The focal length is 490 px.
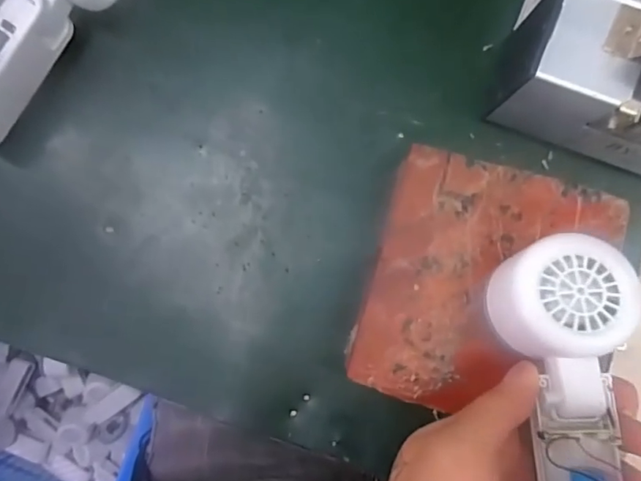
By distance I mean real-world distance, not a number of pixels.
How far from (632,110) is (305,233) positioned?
191 mm

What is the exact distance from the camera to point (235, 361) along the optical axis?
0.318 metres

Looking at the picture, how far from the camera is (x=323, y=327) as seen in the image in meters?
0.321

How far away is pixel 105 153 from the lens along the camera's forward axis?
327 millimetres

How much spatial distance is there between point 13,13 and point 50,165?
0.095 m

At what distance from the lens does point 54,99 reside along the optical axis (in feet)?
1.071

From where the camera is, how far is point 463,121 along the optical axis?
0.329m

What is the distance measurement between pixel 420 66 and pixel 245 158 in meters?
0.133

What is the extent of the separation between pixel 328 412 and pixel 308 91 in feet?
0.698

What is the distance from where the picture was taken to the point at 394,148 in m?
0.326

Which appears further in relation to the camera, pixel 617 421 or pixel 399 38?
pixel 399 38

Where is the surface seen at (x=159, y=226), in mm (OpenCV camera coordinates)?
(-108, -10, 322)

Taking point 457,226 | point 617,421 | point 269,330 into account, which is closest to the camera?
point 617,421

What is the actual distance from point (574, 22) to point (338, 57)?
14.1 cm

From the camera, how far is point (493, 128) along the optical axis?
12.94 inches

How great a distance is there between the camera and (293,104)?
331 mm

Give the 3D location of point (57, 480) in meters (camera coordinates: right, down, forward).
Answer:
(-0.464, 0.421, 0.838)

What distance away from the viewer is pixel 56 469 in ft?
2.746

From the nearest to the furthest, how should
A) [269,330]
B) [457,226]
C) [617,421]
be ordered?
[617,421] → [457,226] → [269,330]

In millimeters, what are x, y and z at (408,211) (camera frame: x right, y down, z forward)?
(50, -17, 286)

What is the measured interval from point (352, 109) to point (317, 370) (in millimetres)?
175

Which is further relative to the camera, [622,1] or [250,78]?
[250,78]

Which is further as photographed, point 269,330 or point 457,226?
point 269,330
